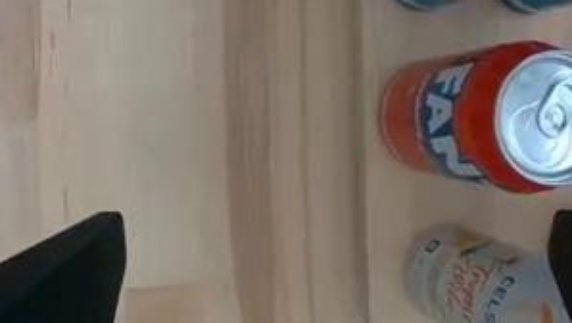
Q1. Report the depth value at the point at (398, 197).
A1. 37.1 centimeters.

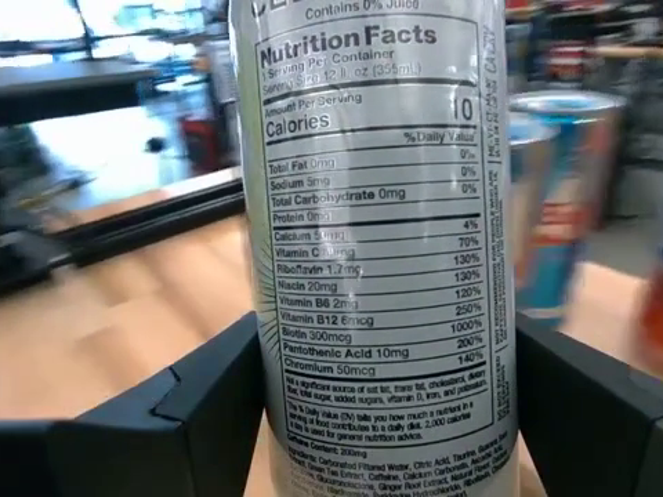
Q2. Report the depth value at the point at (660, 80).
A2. 252.7 centimeters.

